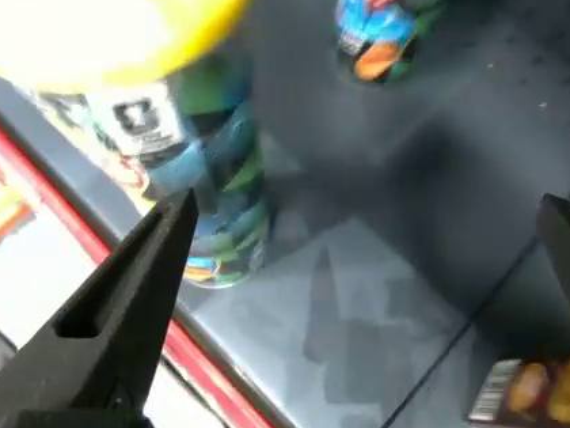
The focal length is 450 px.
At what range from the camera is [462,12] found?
12.54 inches

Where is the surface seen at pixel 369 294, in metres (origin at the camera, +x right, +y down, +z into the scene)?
(0.055, 0.052, 0.285)

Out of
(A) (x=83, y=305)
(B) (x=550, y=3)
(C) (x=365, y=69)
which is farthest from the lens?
(C) (x=365, y=69)

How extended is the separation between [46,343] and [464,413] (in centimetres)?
25.7

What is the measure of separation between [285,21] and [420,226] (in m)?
0.201

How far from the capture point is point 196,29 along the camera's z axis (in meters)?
0.092

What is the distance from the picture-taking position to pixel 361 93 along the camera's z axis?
1.105 ft

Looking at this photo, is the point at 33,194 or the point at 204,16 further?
the point at 33,194

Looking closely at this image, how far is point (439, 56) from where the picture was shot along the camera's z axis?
34.4 cm

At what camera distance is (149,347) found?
0.312 feet

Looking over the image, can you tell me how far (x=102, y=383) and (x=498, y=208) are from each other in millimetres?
288

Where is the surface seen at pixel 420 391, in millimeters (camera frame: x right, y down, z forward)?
(83, 110, 266)

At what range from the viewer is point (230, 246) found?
0.219 m

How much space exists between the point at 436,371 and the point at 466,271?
68 millimetres

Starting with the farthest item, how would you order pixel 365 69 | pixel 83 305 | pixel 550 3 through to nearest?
pixel 365 69 > pixel 550 3 > pixel 83 305

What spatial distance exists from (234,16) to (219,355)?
8.91 inches

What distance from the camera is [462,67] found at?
340 mm

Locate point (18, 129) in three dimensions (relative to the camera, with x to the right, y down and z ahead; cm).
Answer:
(-18.3, -5.8, 32.9)

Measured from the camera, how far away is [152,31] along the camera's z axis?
9.1 centimetres

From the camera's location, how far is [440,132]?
1.057 feet

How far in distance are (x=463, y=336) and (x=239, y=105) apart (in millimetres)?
220

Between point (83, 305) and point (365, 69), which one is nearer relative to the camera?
point (83, 305)

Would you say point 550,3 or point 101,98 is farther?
point 550,3
